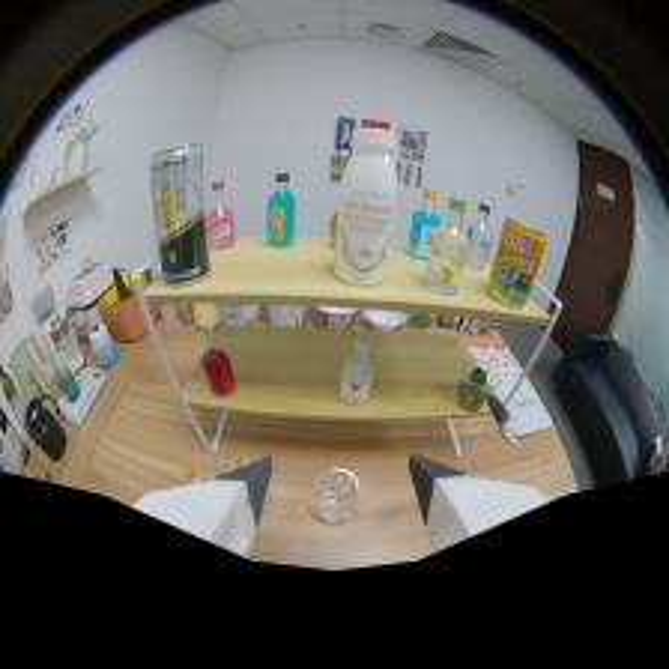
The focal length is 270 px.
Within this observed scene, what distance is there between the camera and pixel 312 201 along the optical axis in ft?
5.939

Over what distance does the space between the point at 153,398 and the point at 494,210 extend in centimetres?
254.4

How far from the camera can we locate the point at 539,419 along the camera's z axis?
478mm

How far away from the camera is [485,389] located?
308 mm

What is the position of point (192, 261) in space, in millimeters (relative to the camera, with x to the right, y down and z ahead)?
(-139, -73, 221)

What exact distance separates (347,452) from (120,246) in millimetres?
1251

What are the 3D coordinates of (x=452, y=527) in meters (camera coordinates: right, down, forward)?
(0.040, 0.064, 0.063)

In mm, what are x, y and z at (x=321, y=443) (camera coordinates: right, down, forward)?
(-25, 201, 461)

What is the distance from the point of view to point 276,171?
5.433 feet

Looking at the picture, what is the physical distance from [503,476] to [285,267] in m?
0.547

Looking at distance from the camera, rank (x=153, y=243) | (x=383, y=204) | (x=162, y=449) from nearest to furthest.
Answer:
(x=383, y=204) → (x=162, y=449) → (x=153, y=243)

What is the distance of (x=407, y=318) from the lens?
79.3 centimetres

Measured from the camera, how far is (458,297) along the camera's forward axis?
24.6 cm

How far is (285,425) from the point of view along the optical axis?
489 mm

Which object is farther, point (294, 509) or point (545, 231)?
point (545, 231)

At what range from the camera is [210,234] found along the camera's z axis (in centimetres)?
30.8

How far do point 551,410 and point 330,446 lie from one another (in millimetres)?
2004

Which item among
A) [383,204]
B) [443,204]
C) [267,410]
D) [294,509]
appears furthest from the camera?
[443,204]

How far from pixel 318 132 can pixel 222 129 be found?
0.770 m

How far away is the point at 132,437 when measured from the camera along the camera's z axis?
0.397 meters

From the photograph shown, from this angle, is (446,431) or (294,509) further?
(446,431)

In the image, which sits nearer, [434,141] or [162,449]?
[162,449]
